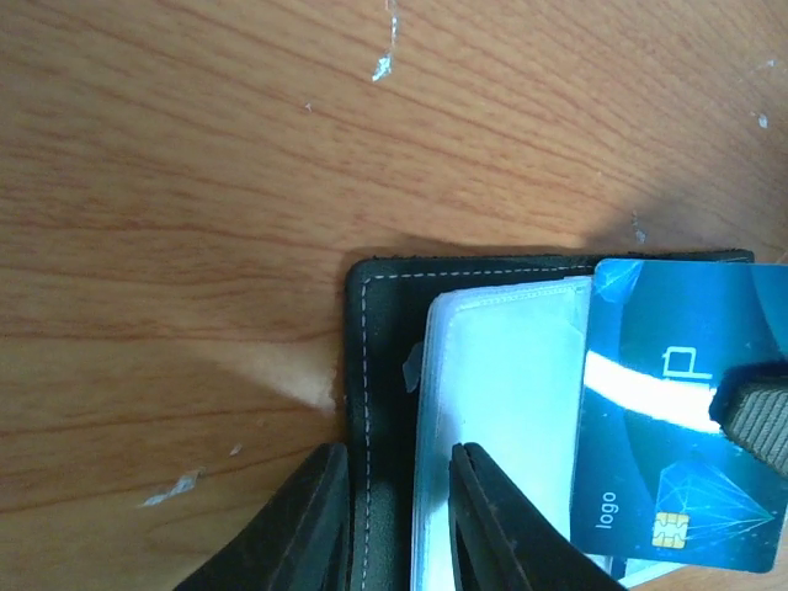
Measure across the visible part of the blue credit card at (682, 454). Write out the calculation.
Real size ≈ 7.9 cm
Endpoints: (673, 561), (701, 262)
Size in the image = √((701 - 673)² + (561 - 262)²) = 300 px
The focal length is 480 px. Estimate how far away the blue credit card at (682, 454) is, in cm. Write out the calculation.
Depth = focal length × real size / size in the image = 480 × 7.9 / 300 = 12.6 cm
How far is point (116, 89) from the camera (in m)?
0.07
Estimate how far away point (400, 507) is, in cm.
10.2
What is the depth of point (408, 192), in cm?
9.5
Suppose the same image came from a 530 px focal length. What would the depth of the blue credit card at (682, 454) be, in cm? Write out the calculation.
Depth = focal length × real size / size in the image = 530 × 7.9 / 300 = 14.0 cm
